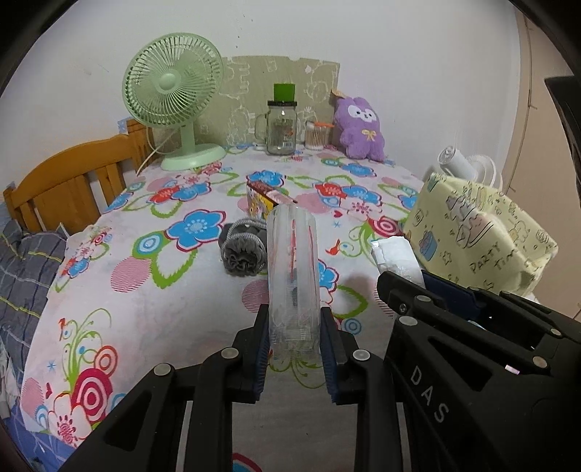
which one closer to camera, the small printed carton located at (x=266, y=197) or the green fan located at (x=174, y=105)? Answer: Of the small printed carton located at (x=266, y=197) and the green fan located at (x=174, y=105), the shallower in depth is the small printed carton.
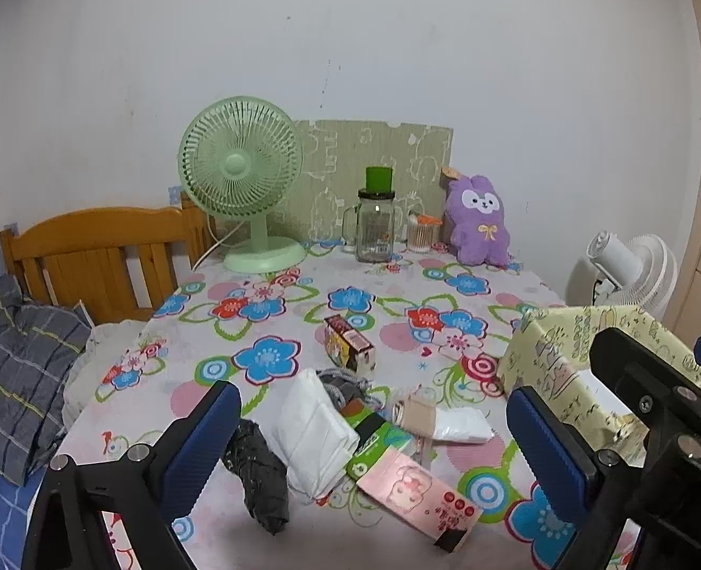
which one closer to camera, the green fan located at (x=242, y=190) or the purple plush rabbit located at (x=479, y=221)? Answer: Of the green fan located at (x=242, y=190) and the purple plush rabbit located at (x=479, y=221), the shallower in depth is the green fan.
